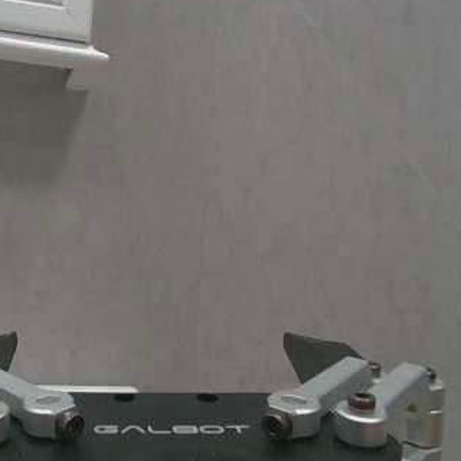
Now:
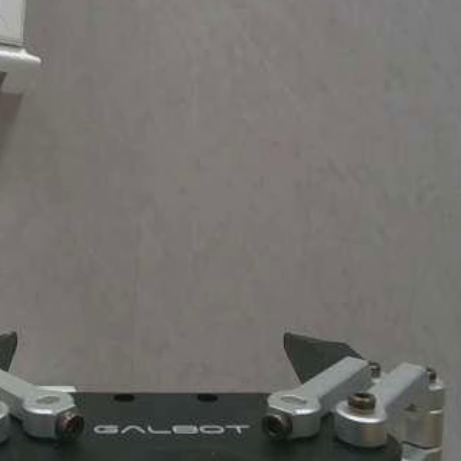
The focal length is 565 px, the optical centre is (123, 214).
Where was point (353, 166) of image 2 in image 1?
[429, 165]
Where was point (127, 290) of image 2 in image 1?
[190, 291]
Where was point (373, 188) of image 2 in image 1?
[450, 188]
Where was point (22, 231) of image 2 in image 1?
[85, 229]
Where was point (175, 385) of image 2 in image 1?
[237, 388]
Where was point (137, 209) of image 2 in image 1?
[201, 208]
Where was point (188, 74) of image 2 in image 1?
[255, 69]
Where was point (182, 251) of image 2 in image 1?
[246, 252]
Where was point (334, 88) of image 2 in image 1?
[410, 82]
